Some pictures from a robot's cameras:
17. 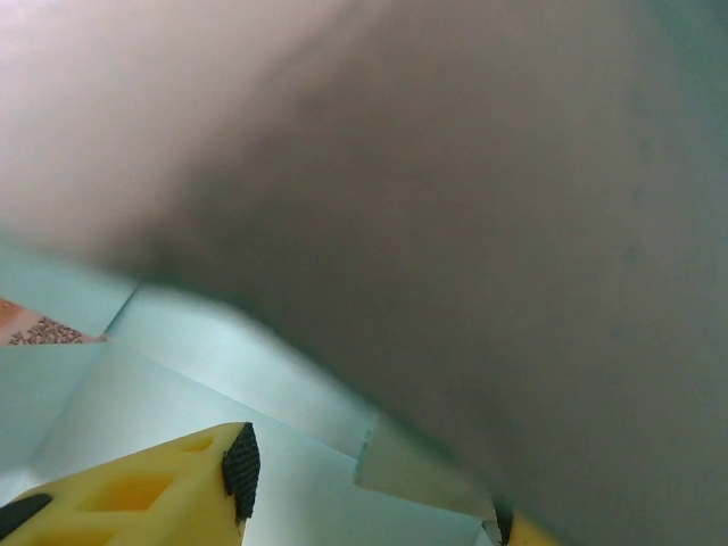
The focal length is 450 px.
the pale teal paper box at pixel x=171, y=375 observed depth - 14.8 centimeters
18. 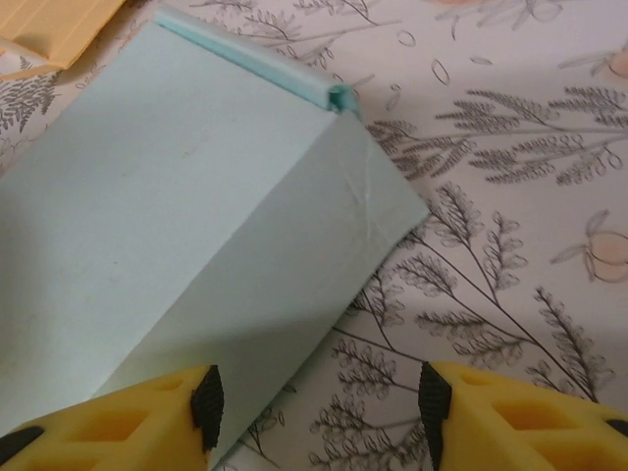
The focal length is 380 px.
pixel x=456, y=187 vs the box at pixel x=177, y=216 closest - The box at pixel x=177, y=216
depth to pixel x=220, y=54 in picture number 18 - 11.7 centimeters
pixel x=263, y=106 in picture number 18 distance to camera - 10.0 centimeters
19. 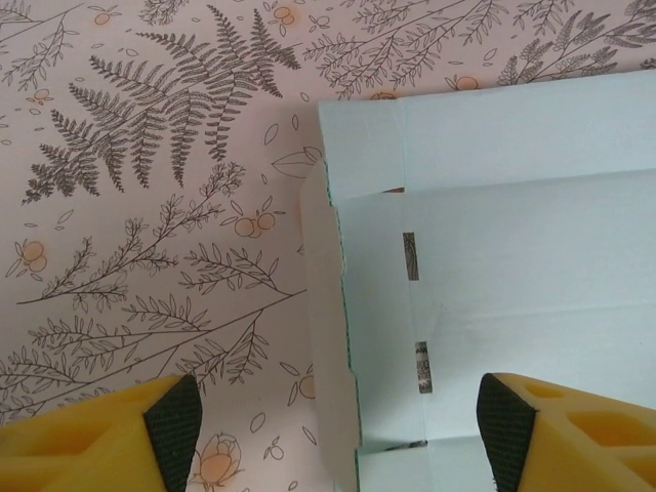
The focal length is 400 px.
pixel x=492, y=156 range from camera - 18.7 centimeters
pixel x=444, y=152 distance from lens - 18.9 centimeters
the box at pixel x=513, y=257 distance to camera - 17.3 centimeters
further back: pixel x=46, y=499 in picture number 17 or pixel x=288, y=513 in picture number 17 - Pixel x=288, y=513 in picture number 17
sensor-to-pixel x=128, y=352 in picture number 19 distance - 17.5 centimeters
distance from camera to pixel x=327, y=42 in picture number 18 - 16.7 centimeters
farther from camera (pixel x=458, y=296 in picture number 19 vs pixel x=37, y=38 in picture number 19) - Pixel x=37, y=38 in picture number 19
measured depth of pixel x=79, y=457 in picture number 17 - 14.4 centimeters
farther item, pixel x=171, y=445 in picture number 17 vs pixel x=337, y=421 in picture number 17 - Pixel x=337, y=421 in picture number 17
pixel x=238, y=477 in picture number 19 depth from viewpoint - 15.8 centimeters
